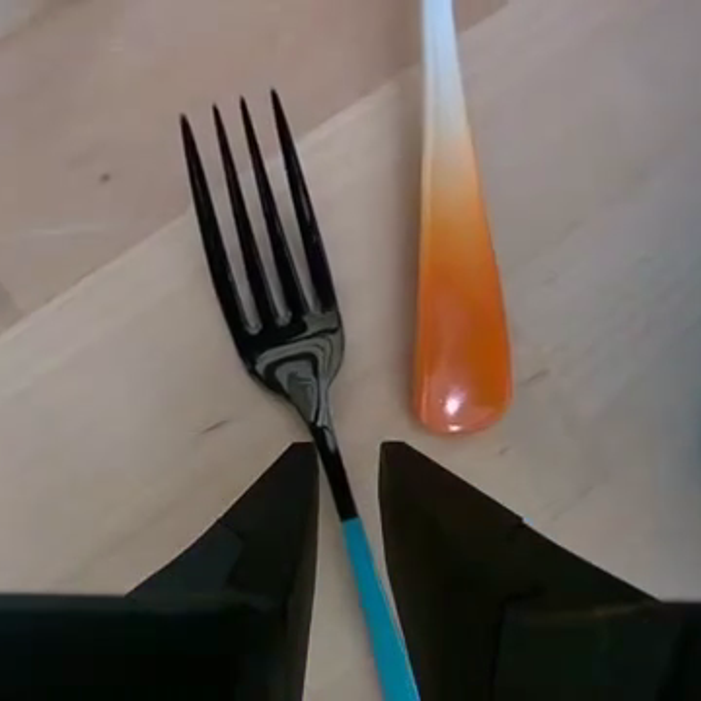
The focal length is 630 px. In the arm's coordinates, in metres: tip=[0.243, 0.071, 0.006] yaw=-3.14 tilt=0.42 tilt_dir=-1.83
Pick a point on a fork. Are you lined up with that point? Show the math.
Fork: pixel (291, 343)
Spot straight below the gripper: (327, 457)
Gap right in the image ~ -0.008 m
Gap up in the image ~ 0.023 m
Image right, in the arm's axes = (cos(yaw), sin(yaw)) = (cos(-3.14), sin(-3.14)) = (-1.000, -0.002)
Image up, in the arm's axes = (-sin(yaw), cos(yaw)) = (0.002, -1.000)
Move = gap right * image right + gap up * image up = -0.008 * (-1.000, -0.002) + 0.023 * (0.002, -1.000) = (0.008, -0.023) m
Goal = tip + move = (0.243, 0.071) + (0.008, -0.023) = (0.251, 0.048) m
Length of the move = sqrt(0.008**2 + (-0.023)**2) = 0.024 m
Lined up (within 0.02 m)? 0.024 >= 0.02, so no
